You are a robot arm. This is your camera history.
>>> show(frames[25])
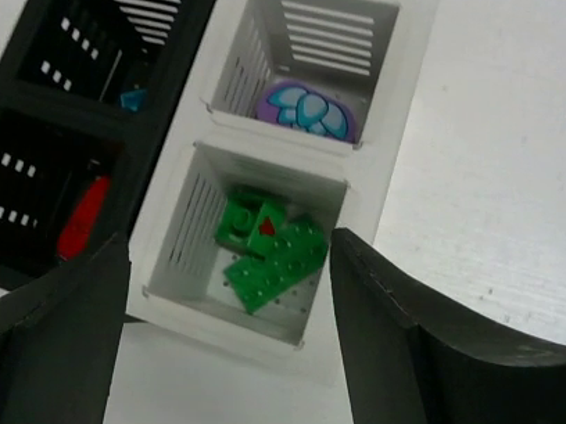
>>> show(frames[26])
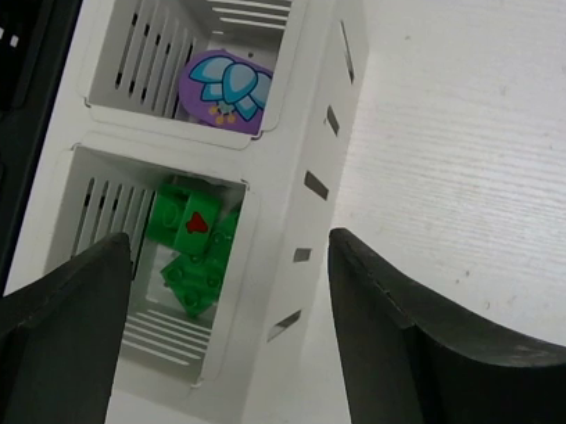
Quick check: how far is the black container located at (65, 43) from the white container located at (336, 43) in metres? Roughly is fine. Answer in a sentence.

The distance of the black container located at (65, 43) from the white container located at (336, 43) is about 0.11 metres.

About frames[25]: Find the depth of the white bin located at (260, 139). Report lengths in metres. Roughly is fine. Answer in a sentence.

The estimated depth of the white bin located at (260, 139) from the camera is 0.25 metres.

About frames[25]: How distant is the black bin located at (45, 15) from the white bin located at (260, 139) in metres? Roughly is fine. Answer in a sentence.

A string stretched from the white bin located at (260, 139) to the black bin located at (45, 15) would measure 0.15 metres.

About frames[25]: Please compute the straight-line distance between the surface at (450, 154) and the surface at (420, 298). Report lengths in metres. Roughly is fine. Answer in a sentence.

The estimated distance from the surface at (420, 298) to the surface at (450, 154) is 0.30 metres.

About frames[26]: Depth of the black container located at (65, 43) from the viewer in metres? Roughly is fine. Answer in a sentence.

The black container located at (65, 43) lies at roughly 0.22 metres from the camera.

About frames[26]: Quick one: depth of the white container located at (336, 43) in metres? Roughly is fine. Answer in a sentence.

The z-distance from the camera to the white container located at (336, 43) is 0.22 metres.

